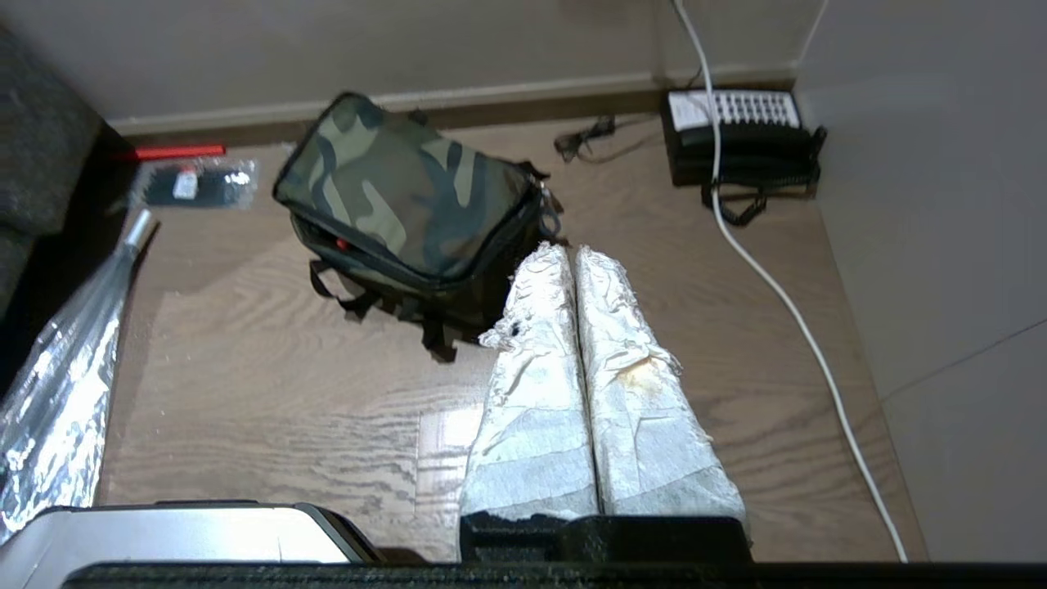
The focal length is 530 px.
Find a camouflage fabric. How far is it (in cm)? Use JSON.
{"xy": [409, 189], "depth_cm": 66.6}
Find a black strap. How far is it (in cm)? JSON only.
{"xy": [354, 305], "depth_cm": 79.5}
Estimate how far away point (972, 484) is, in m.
0.534
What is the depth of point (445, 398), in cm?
73.0
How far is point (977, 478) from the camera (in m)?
0.526
